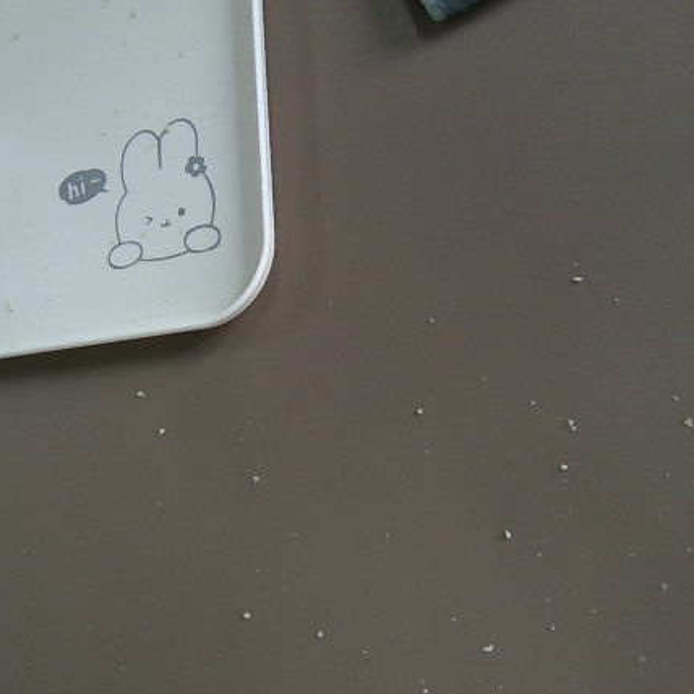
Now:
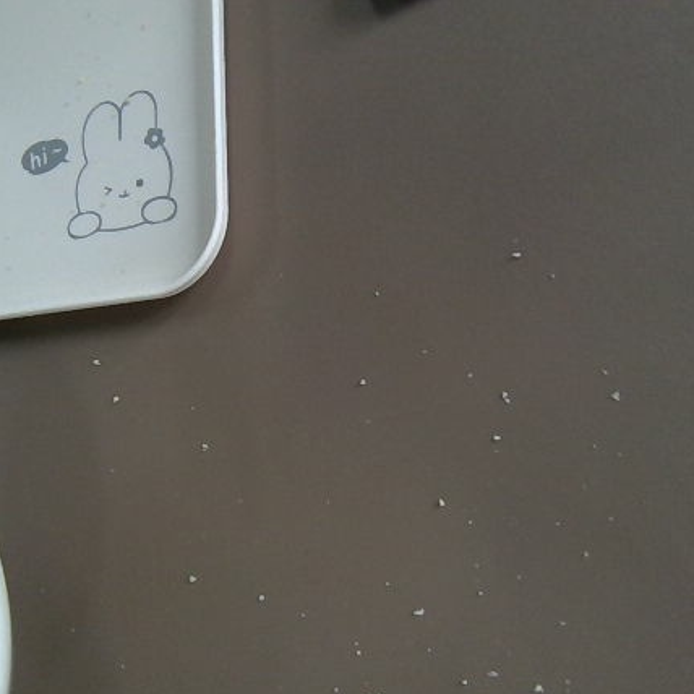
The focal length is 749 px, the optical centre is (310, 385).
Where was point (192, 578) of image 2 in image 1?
[246, 614]
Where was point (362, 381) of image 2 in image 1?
[419, 410]
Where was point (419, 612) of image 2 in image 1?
[488, 648]
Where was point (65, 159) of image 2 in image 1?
[104, 189]
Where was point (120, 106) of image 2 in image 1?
[159, 134]
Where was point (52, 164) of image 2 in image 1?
[90, 194]
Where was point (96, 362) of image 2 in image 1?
[141, 394]
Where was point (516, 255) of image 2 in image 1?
[577, 279]
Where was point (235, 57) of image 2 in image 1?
[278, 83]
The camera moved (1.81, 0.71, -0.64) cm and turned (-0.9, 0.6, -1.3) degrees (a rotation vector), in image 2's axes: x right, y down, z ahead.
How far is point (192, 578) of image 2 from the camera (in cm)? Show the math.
Same point in image 1: (246, 614)
Lens distortion: small
With the camera's turn undone = (246, 614) rotated by (0.9, -0.6, 1.3) degrees = (233, 600)
Disparity in x = 233 - 192 = 41 px
Pixels from centre = 233 - 310 = -77 px
Depth = (focal length * move right - pixels from centre * move ahead) / disparity = (749 * 1.81 - (-77) * (-0.64)) / 41 = (1355.69 - 49.28) / 41 = 1306.41 / 41 = 31.9 cm
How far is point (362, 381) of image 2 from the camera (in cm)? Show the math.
Same point in image 1: (419, 410)
Lens distortion: small
With the camera's turn undone = (419, 410) rotated by (0.9, -0.6, 1.3) degrees = (410, 401)
Disparity in x = 410 - 362 = 48 px
Pixels from centre = 410 - 310 = 100 px
Depth = (focal length * move right - pixels from centre * move ahead) / disparity = (749 * 1.81 - 100 * (-0.64)) / 48 = (1355.69 - (-64)) / 48 = 1419.69 / 48 = 29.6 cm
